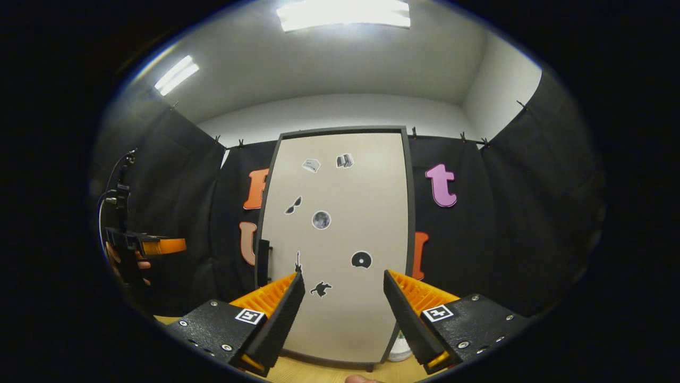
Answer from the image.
Where along the depth axis is the spot at pixel (x=205, y=250), counting from the camera? Reply in plain English.
Answer:
Around 68.7 centimeters.
What is the distance between the spot at pixel (x=241, y=273) and the spot at pixel (x=228, y=291), measured point to point? Reply in plain English.
Answer:
approx 16.4 centimeters
Give me the depth of the spot at pixel (x=221, y=203). Reply in plain English.
Answer:
Around 81.8 centimeters.
Where along the depth axis is the spot at pixel (x=232, y=263), counting from the camera? Reply in plain English.
Answer:
About 69.8 centimeters.
Guess how far the spot at pixel (x=216, y=297) is from the lens. Reply in plain English.
Answer:
Roughly 59.1 centimeters from the viewpoint.
The spot at pixel (x=211, y=271) from the spot at pixel (x=216, y=297), distance? Reply in plain English.
Answer:
They're about 18.5 centimeters apart.
